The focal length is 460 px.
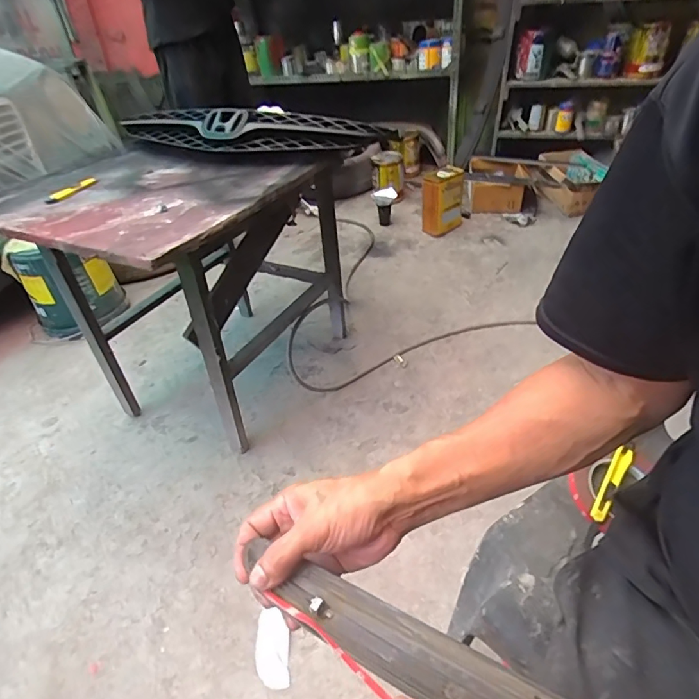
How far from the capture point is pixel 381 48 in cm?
204.9

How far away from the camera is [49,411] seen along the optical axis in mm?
1364

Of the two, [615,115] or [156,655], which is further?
[615,115]

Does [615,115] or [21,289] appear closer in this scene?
[21,289]

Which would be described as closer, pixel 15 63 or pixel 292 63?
pixel 15 63

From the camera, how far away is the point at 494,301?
1709mm

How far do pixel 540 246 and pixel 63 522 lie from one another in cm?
190.5

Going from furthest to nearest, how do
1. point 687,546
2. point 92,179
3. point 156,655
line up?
point 92,179
point 156,655
point 687,546

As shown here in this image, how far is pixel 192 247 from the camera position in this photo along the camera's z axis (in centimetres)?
74.0

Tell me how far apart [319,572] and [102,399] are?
1.294m

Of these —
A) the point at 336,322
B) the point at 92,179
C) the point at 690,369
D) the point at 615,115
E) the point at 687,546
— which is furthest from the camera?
the point at 615,115

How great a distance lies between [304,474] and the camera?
3.825 feet

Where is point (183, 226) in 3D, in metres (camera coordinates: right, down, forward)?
(-0.281, -0.209, 0.770)

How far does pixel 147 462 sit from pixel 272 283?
920mm

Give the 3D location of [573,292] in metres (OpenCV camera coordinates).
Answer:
(0.167, -0.042, 0.338)

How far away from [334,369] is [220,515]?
58.3 cm

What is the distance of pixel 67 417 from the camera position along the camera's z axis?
1.340m

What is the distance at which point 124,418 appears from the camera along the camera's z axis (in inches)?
52.91

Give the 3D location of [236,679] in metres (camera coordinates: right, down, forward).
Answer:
(-0.206, 0.601, 0.830)

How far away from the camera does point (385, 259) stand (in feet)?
6.660

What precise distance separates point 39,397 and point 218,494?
739 millimetres

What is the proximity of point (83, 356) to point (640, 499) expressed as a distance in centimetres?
169.3

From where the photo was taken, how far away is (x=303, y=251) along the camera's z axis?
209.6cm
